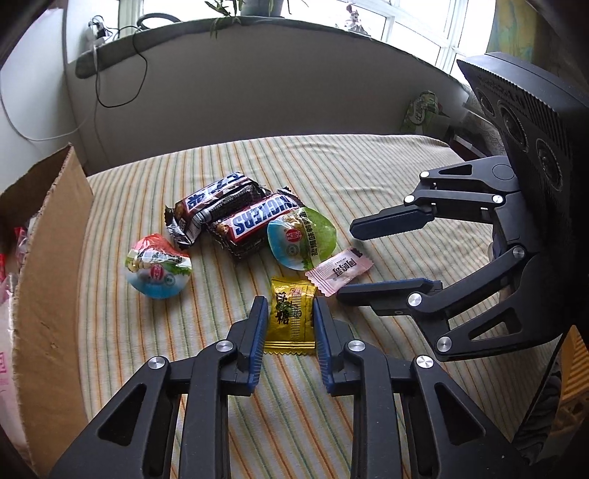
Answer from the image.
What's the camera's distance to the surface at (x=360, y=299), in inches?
4.7 in
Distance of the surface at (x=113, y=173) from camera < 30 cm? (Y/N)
Y
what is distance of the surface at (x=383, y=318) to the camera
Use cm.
12.8 cm
